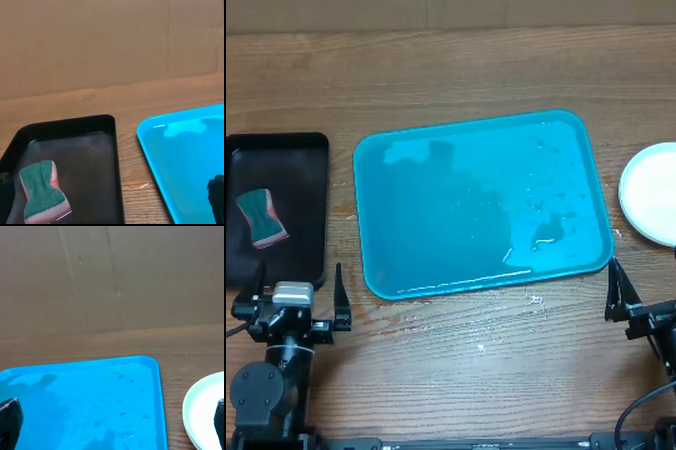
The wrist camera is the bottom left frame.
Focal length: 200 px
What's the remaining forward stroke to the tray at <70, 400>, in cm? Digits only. 23.2
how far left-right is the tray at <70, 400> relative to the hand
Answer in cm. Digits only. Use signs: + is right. -9.4
